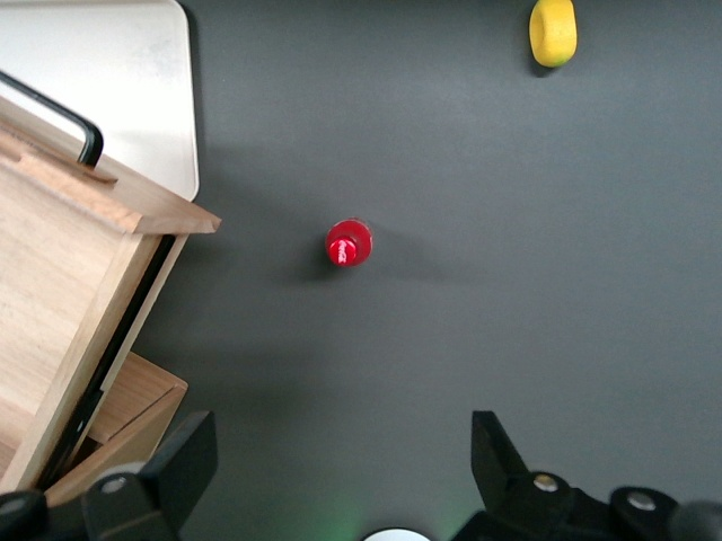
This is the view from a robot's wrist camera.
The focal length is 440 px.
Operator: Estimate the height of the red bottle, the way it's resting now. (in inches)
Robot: Its top is 8.1 in up.
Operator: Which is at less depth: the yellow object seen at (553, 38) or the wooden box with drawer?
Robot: The wooden box with drawer is in front.
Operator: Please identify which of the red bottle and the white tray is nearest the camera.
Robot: The red bottle sits closer.
